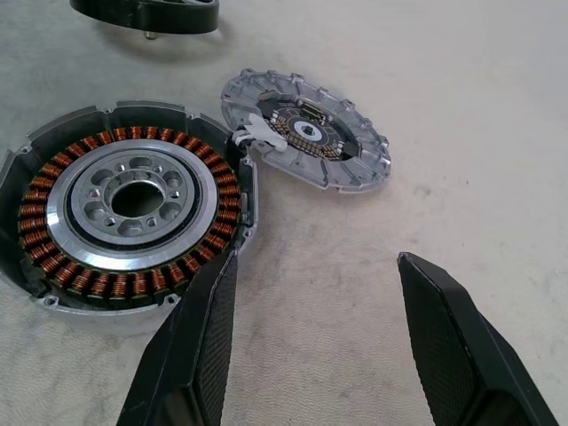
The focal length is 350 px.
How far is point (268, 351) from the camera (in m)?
0.123
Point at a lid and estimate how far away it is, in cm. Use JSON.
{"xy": [311, 133], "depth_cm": 17.4}
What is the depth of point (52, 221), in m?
0.113
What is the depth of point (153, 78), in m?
0.196
